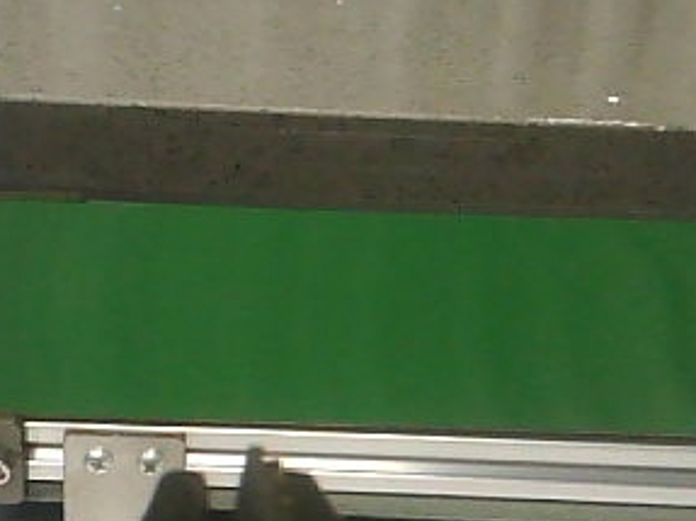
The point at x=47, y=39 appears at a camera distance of 56.5 cm.
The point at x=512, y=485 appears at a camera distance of 34.0 cm.
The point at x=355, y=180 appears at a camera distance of 51.1 cm.
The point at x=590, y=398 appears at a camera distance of 35.4 cm.
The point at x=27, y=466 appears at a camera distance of 32.4 cm.
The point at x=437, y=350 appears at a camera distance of 37.3 cm.
